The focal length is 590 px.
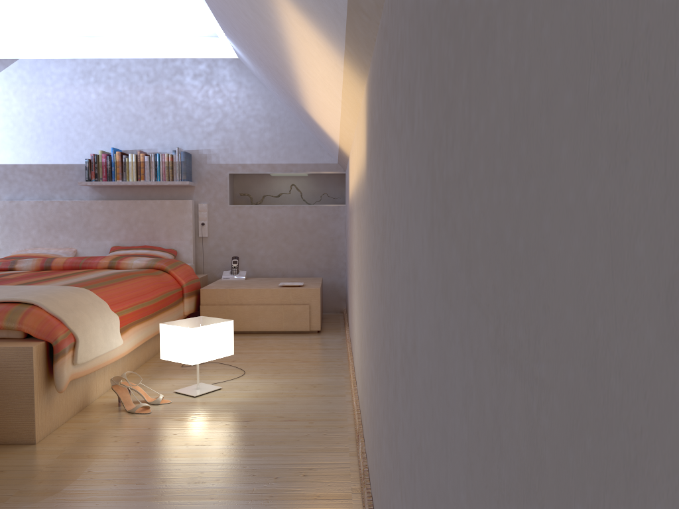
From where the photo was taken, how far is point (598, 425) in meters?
0.23

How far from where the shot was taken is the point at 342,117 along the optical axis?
282cm

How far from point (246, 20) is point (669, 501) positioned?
3.05m

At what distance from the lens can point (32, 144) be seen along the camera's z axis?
506 cm

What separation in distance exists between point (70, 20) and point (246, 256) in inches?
91.0

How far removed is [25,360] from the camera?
2.12 m

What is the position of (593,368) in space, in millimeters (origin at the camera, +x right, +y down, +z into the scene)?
(100, 45, 231)

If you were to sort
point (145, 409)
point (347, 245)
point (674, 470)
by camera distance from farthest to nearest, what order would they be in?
point (347, 245)
point (145, 409)
point (674, 470)

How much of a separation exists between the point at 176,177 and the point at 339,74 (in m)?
3.14

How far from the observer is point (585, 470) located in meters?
0.24

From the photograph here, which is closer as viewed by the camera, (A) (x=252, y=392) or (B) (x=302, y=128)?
(A) (x=252, y=392)

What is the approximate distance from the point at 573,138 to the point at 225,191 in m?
5.00

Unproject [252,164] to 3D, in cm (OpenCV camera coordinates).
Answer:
(-75, -78, 509)

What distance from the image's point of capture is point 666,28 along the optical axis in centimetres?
18

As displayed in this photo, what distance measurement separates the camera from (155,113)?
506 centimetres

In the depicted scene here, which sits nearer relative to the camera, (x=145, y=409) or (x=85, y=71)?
(x=145, y=409)

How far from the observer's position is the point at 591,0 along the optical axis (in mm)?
232

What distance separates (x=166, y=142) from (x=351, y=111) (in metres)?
3.05

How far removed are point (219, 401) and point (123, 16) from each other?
10.9 ft

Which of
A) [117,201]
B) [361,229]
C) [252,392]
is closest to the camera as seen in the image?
[361,229]

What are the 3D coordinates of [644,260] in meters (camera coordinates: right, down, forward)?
(0.10, 0.00, 0.19)

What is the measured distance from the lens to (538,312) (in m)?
0.29
